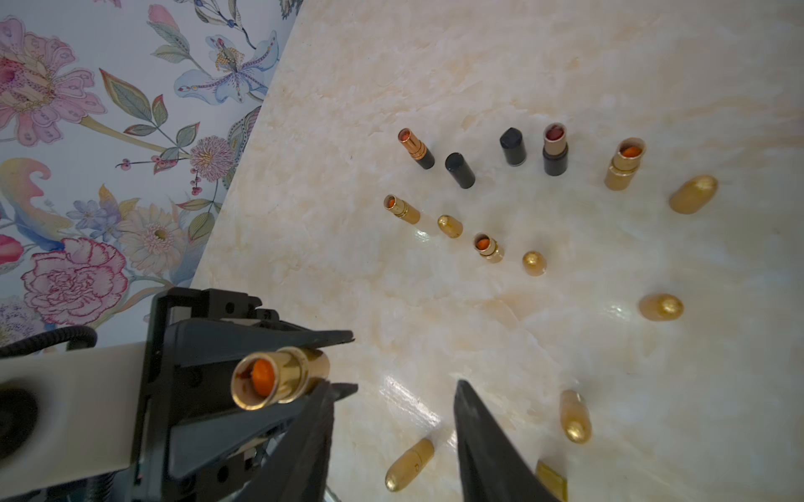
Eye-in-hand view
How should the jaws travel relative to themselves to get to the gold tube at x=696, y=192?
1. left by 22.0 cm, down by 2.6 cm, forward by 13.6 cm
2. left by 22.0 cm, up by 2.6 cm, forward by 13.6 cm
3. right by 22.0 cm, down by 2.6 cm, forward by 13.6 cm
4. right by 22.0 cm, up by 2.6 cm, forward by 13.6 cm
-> 4
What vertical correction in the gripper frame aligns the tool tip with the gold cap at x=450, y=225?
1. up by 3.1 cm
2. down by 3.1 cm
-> 2
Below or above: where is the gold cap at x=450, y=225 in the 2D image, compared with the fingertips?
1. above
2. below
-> 1
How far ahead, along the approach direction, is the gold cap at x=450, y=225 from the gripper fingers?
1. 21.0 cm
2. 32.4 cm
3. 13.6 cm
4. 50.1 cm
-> 1
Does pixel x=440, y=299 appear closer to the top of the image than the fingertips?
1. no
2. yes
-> 2
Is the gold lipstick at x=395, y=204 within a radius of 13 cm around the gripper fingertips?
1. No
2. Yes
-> 1
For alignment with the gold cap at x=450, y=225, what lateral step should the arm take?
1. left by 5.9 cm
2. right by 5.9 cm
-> 2
